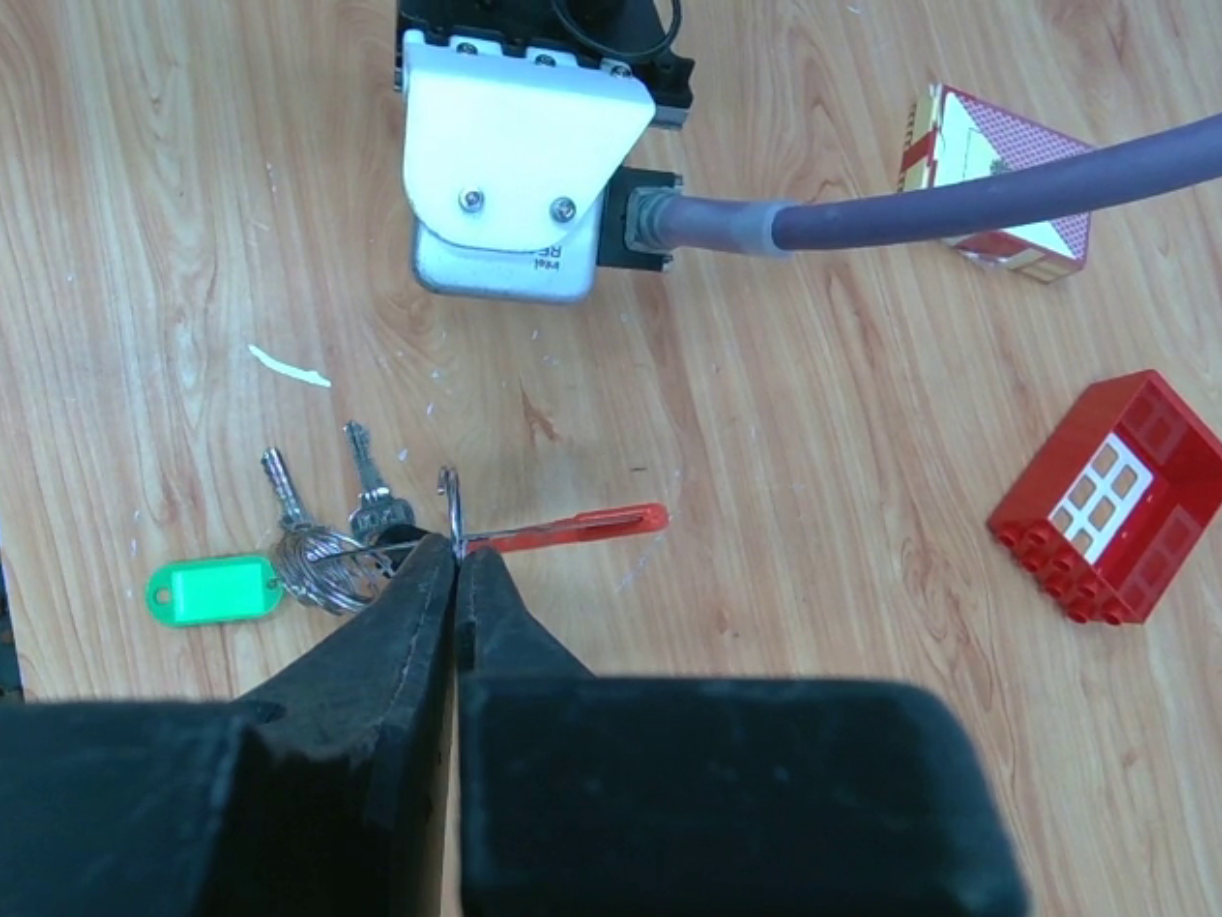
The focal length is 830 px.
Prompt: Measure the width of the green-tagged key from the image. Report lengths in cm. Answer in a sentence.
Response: I'd estimate 2.2 cm.

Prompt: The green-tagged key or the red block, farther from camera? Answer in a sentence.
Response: That would be the red block.

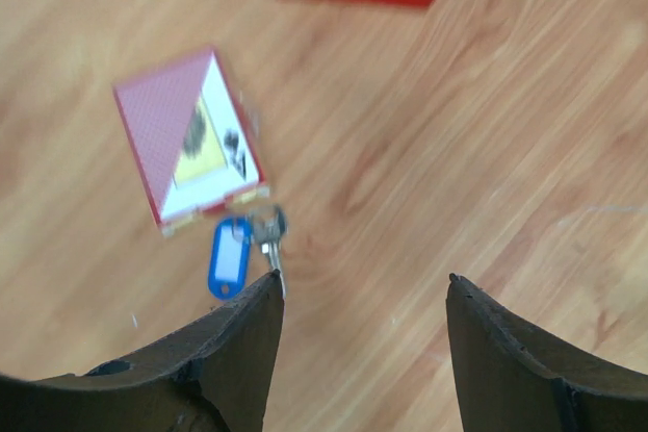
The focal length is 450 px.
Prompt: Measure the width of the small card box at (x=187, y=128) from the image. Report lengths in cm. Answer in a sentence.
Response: I'd estimate 6.6 cm.

